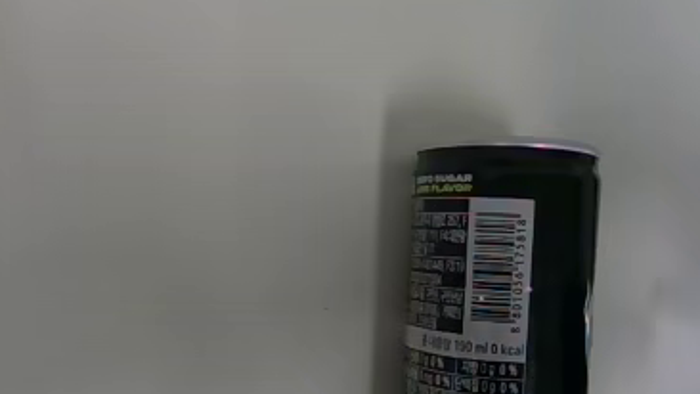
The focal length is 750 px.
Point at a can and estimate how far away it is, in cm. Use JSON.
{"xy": [496, 343], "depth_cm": 19.4}
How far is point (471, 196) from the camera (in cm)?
19.6
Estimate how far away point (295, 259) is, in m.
0.212
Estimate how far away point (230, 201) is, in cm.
20.0
